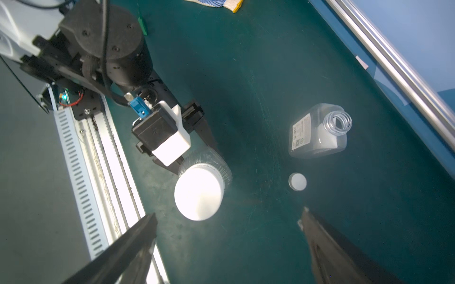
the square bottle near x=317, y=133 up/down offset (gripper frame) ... 0.044 metres down.
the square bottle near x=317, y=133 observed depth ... 0.294 metres.
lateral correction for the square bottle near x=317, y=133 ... Right.
